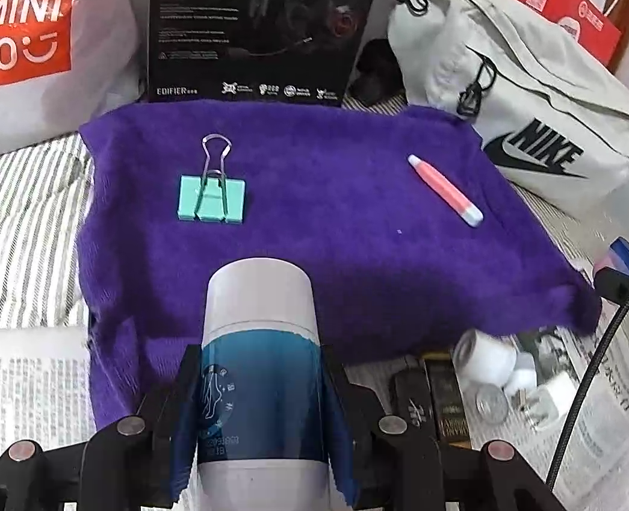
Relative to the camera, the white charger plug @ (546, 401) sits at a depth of 0.19 metres.
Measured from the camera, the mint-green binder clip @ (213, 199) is 0.23 metres away.
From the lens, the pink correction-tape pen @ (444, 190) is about 0.31 metres away.
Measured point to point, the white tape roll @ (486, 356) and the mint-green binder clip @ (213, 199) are 0.19 metres apart.
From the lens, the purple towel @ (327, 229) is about 0.25 metres away.
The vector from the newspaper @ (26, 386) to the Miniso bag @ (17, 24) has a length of 0.23 metres.
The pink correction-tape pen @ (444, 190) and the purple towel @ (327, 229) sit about 0.13 metres from each other.
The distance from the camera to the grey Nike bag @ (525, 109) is 0.32 metres.
